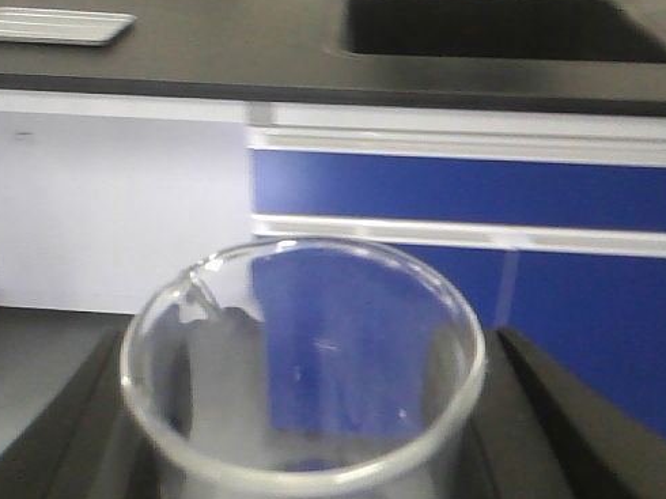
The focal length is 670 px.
Query: Does the spot at pixel (382,271) lie beyond 6 cm of the camera? True or false?
Result: true
Query: How far away from the viewer does the spot at pixel (159,471) sit?
Result: 9.5 cm
Query: Pick the nearer of the spot at pixel (12,290) and the spot at pixel (456,250).
Result: the spot at pixel (456,250)
Query: How far does the spot at pixel (519,125) lie from the point of view of this shot?
Result: 89.5 cm
